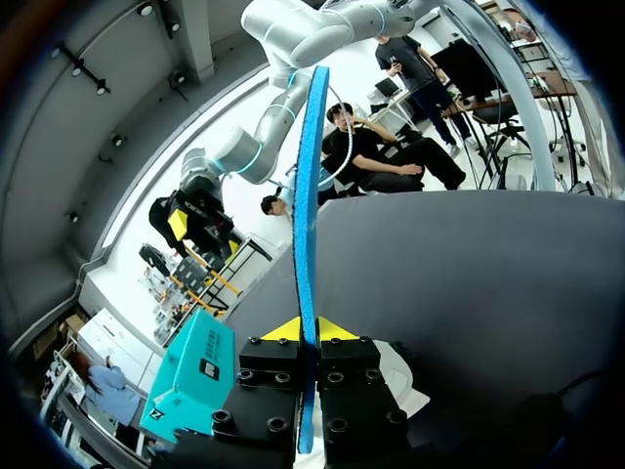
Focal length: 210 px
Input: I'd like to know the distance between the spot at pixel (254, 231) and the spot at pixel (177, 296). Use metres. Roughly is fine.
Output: 1.73 m
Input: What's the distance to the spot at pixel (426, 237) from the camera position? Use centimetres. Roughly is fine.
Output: 34 cm
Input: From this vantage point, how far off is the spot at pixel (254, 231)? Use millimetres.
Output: 3045 mm
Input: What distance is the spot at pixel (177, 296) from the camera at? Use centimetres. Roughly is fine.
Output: 278 cm
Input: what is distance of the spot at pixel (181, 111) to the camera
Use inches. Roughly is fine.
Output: 86 in
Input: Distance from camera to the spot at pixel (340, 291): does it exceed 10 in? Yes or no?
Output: yes
